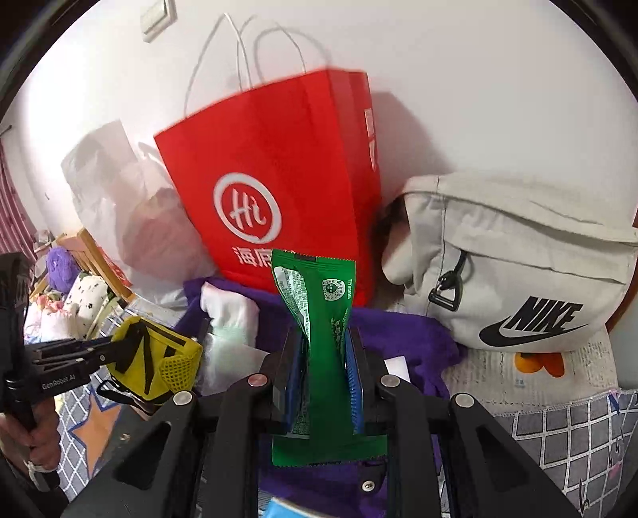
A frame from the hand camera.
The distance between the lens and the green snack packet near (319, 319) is 10.9 cm.
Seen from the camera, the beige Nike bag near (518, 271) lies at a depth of 16.8 cm.
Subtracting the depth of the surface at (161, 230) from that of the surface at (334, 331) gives -19.3 cm.
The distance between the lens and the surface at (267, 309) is 31.7 cm.
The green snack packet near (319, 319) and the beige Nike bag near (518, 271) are 18.5 cm apart.
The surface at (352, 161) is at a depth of 19.4 cm.
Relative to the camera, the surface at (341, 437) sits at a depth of 7.6 cm.
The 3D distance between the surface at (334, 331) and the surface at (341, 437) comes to 4.9 cm.
